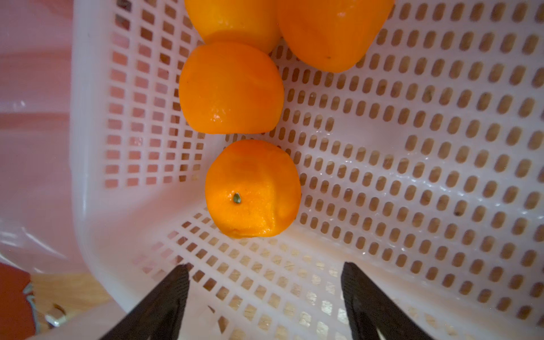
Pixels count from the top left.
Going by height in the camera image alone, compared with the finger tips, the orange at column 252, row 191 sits higher.
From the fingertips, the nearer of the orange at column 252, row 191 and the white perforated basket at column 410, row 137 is the orange.
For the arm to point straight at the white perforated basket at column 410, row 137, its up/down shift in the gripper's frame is 1.7 inches up.
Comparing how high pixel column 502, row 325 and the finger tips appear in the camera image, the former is lower.
